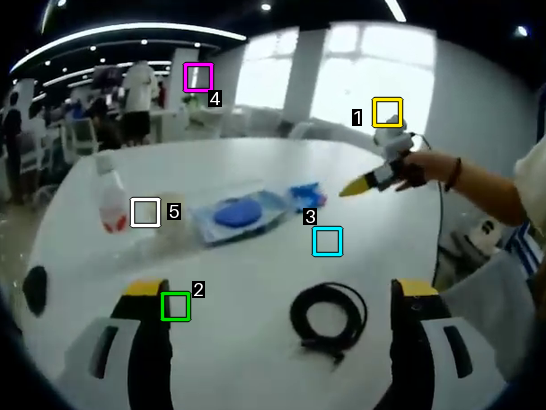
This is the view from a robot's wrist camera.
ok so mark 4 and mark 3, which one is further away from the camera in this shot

Mark 4.

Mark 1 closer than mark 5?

No.

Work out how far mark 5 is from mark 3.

Approximately 0.401 meters.

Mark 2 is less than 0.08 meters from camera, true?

No.

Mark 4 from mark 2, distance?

Approximately 6.958 meters.

